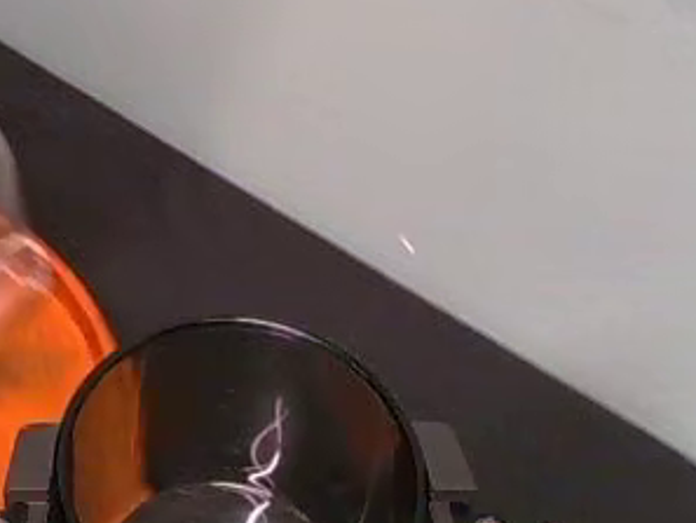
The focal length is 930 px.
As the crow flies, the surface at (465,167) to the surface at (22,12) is 29 cm.
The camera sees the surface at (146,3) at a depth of 46 cm.
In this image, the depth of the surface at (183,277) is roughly 39 cm.
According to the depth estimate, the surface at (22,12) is 52 cm from the camera.
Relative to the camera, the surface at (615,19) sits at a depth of 34 cm.
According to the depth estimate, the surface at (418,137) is 40 cm from the camera.
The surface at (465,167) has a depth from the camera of 39 cm.
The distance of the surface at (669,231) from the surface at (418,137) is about 10 cm.
